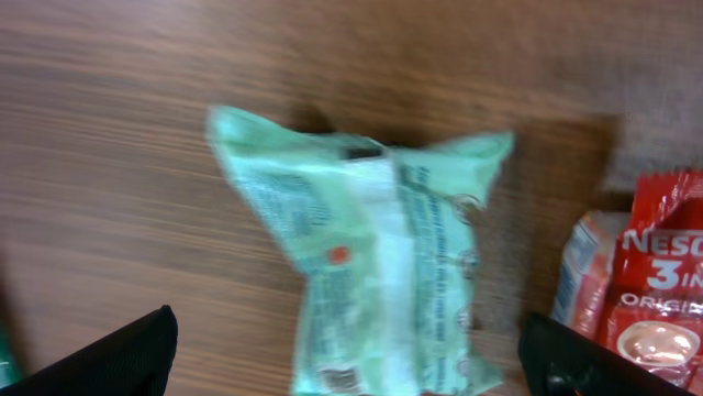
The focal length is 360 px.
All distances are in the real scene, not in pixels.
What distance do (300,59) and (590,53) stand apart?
87 millimetres

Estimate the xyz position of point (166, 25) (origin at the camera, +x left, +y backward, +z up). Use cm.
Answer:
(5.8, -11.3, 5.5)

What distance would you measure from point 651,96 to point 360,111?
0.288ft

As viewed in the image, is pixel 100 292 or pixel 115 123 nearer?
pixel 115 123

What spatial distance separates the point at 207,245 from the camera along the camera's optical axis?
14.7 cm

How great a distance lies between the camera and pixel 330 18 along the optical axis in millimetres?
107

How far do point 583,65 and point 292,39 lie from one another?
88mm

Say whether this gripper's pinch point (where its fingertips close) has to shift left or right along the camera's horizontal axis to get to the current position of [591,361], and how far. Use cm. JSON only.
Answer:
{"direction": "right", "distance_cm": 4.7}

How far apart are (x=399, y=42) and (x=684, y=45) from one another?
0.080 meters

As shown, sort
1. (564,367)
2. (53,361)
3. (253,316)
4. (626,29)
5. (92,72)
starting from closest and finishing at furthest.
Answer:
(564,367)
(626,29)
(92,72)
(253,316)
(53,361)

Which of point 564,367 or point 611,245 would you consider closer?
point 564,367

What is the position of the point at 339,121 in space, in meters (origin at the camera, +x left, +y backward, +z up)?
(0.003, -0.120, 0.025)

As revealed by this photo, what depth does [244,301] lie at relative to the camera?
0.517 feet

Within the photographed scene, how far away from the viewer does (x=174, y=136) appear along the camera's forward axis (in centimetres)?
12.9

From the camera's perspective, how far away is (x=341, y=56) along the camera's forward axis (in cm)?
11.1

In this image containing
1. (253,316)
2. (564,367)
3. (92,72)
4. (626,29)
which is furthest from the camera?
(253,316)

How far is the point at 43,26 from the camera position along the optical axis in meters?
0.118

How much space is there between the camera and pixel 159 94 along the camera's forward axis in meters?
0.123

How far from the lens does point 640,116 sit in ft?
0.356

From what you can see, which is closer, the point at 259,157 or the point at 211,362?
the point at 259,157

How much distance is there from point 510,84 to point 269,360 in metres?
0.156

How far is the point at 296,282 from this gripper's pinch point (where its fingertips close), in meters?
0.059

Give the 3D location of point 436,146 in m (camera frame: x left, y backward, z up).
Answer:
(-0.030, -0.120, 0.017)

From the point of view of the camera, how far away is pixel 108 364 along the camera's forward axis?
6.9 centimetres

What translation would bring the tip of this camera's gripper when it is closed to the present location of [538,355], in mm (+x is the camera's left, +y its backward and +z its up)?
(-46, 9, -3)

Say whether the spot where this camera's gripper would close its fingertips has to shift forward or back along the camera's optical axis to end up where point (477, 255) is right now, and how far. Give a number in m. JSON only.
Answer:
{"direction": "forward", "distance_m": 0.040}

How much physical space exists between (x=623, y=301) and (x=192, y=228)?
149mm
